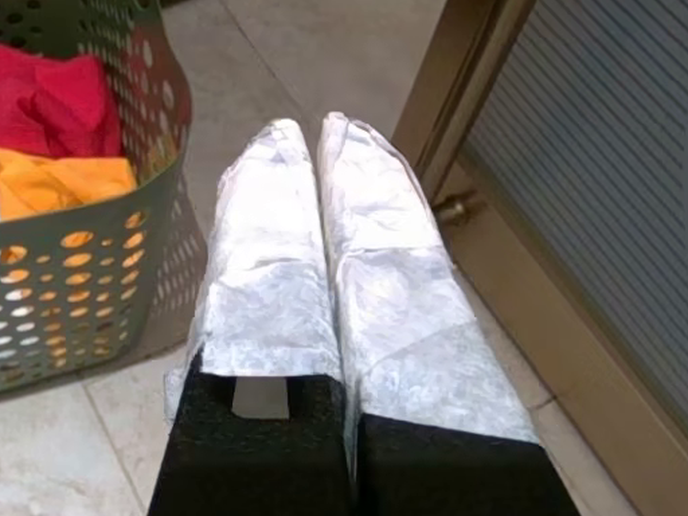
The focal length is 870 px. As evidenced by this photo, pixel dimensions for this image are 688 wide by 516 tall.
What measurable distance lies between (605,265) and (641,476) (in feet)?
0.610

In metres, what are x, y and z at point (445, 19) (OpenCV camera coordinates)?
(0.083, -0.200, 0.725)

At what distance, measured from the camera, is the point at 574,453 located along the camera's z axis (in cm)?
79.7

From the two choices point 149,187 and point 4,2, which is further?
point 4,2

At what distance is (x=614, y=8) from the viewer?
0.600 meters

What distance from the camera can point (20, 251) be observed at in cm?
48.4

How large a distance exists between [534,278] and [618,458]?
0.164 metres

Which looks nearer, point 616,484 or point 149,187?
point 149,187

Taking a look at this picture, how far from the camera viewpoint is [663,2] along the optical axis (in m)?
0.568

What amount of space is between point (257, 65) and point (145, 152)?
33.0 cm

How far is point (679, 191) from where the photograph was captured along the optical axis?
0.617m

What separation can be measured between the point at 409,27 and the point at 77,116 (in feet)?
1.540

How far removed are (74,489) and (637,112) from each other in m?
0.508

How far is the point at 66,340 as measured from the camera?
2.116ft

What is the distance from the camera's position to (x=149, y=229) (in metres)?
0.540

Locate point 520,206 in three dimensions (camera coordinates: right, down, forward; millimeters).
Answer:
(147, -46, 760)

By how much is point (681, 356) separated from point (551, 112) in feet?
0.667

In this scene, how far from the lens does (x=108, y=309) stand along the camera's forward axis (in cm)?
62.2

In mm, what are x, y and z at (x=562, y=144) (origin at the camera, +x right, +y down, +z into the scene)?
(166, -89, 689)

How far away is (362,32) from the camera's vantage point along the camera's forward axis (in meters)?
1.008
